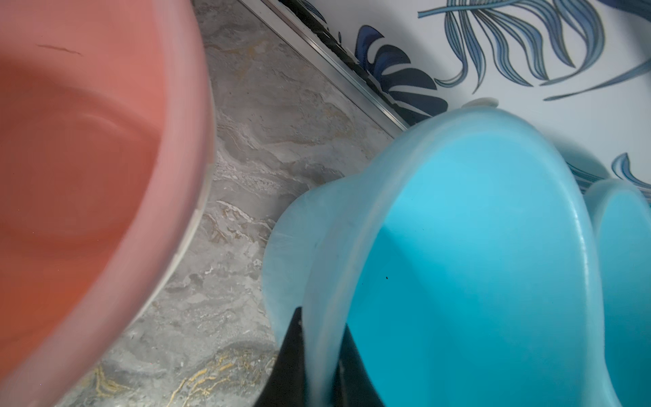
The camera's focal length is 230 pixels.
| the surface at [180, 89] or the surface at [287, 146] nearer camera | the surface at [180, 89] |
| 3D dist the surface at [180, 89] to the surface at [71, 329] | 70 millimetres |
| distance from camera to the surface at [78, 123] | 191 millimetres |
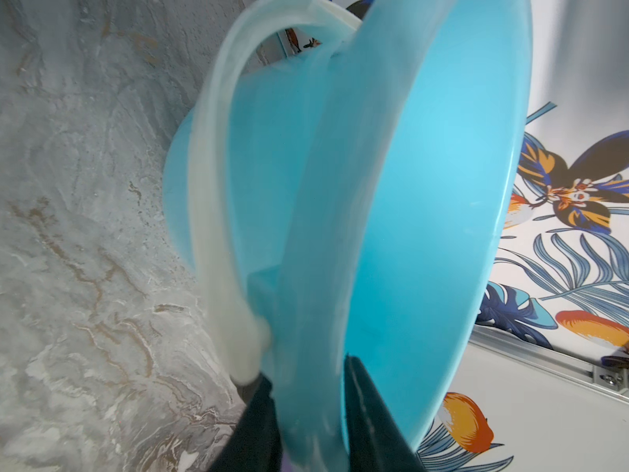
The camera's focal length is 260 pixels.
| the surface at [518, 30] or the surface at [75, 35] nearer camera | the surface at [518, 30] |
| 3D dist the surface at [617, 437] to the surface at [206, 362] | 600 millimetres |
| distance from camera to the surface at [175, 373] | 216 millimetres |
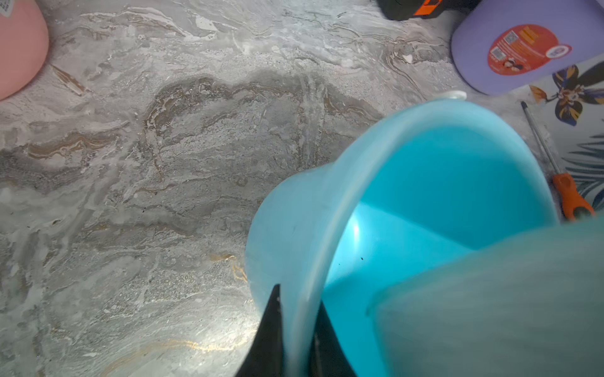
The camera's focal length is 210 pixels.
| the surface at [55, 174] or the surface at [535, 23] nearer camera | the surface at [55, 174] |
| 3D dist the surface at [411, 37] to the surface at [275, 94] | 250 millimetres |
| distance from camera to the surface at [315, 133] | 285 millimetres |
